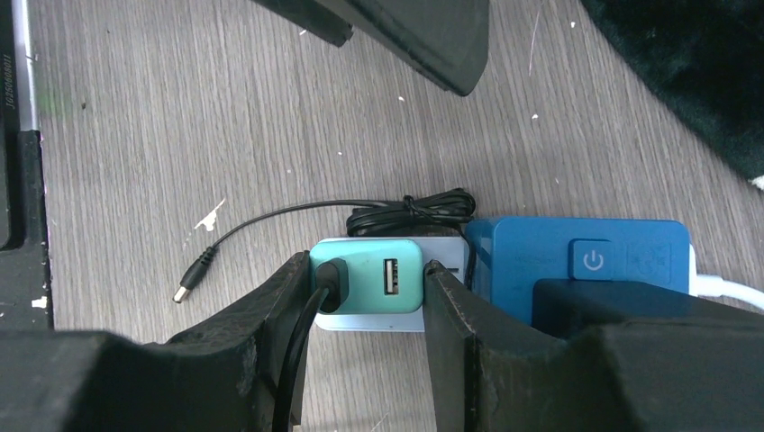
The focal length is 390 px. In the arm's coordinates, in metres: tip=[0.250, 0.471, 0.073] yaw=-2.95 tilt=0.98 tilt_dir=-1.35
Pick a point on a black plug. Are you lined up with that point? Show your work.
Black plug: pixel (332, 279)
Going straight down, the gripper lands at: (369, 267)
Gap right in the picture ~ -0.010 m
Gap up in the picture ~ -0.003 m
Picture right, in the arm's axes = (cos(yaw), sin(yaw)) = (cos(-2.95), sin(-2.95)) = (-0.982, -0.190)
Picture up, in the arm's axes = (-sin(yaw), cos(yaw)) = (0.190, -0.982)
Move = gap right * picture right + gap up * picture up = -0.010 * (-0.982, -0.190) + (-0.003) * (0.190, -0.982) = (0.009, 0.005) m
Target = tip + move = (0.250, 0.471) + (0.009, 0.005) = (0.259, 0.476) m
Distance to move = sqrt(0.009**2 + 0.005**2) = 0.010 m
Lined up (within 0.02 m)? 0.010 < 0.02, so yes
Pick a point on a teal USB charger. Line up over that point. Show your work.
Teal USB charger: pixel (386, 263)
Going straight down, the gripper lands at: (369, 267)
Gap right in the picture ~ 0.006 m
Gap up in the picture ~ 0.002 m
Picture right, in the arm's axes = (cos(yaw), sin(yaw)) = (cos(-2.95), sin(-2.95)) = (-0.982, -0.190)
Picture up, in the arm's axes = (-sin(yaw), cos(yaw)) = (0.190, -0.982)
Move = gap right * picture right + gap up * picture up = 0.006 * (-0.982, -0.190) + 0.002 * (0.190, -0.982) = (-0.006, -0.003) m
Target = tip + move = (0.250, 0.471) + (-0.006, -0.003) = (0.244, 0.468) m
Distance to move = sqrt((-0.006)**2 + (-0.003)**2) = 0.007 m
Lined up before the move (within 0.02 m)? 0.007 < 0.02, so yes
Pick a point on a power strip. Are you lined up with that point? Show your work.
Power strip: pixel (444, 249)
Going straight down, the gripper lands at: (369, 267)
Gap right in the picture ~ 0.032 m
Gap up in the picture ~ 0.007 m
Picture right, in the arm's axes = (cos(yaw), sin(yaw)) = (cos(-2.95), sin(-2.95)) = (-0.982, -0.190)
Picture up, in the arm's axes = (-sin(yaw), cos(yaw)) = (0.190, -0.982)
Move = gap right * picture right + gap up * picture up = 0.032 * (-0.982, -0.190) + 0.007 * (0.190, -0.982) = (-0.030, -0.013) m
Target = tip + move = (0.250, 0.471) + (-0.030, -0.013) = (0.220, 0.458) m
Distance to move = sqrt((-0.030)**2 + (-0.013)**2) = 0.033 m
Lined up (within 0.02 m)? 0.033 >= 0.02, so no
